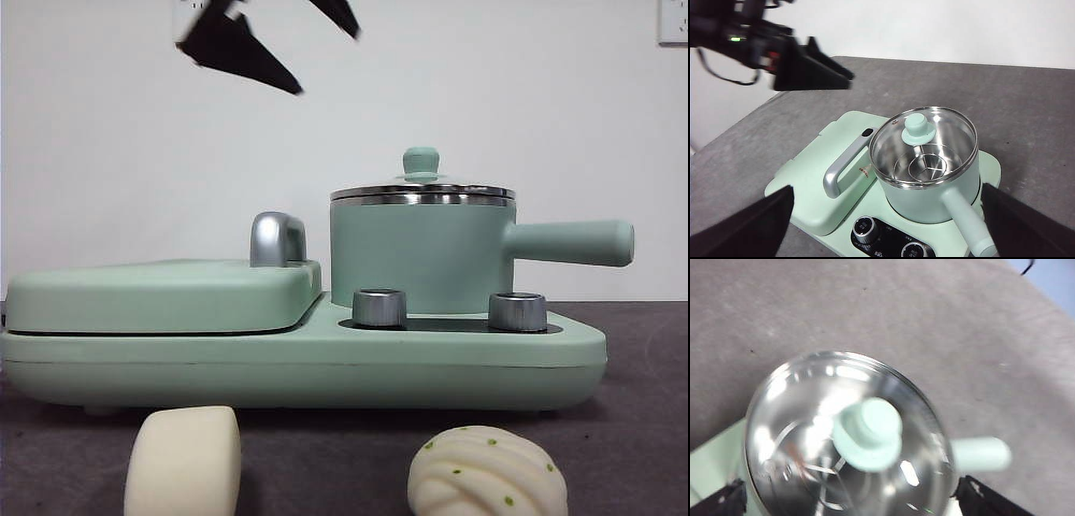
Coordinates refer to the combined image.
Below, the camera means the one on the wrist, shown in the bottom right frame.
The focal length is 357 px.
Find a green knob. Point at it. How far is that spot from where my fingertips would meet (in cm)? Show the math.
Where the fingertips would meet: pixel (856, 488), depth ≈ 12.3 cm
Green knob: pixel (867, 433), depth ≈ 22.3 cm
Ahead = object depth − fingertip depth = 22.3 − 12.3 = 10.0 cm
Right of the fingertips ≈ 0.8 cm
Down from the fingertips ≈ -1.0 cm
Distance = √(ahead² + right² + down²) = √(10.0² + 0.8² + (-1.0)²) = 10.1 cm
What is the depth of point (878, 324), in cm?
53.6
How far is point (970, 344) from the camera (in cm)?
58.6
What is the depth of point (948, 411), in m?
0.500
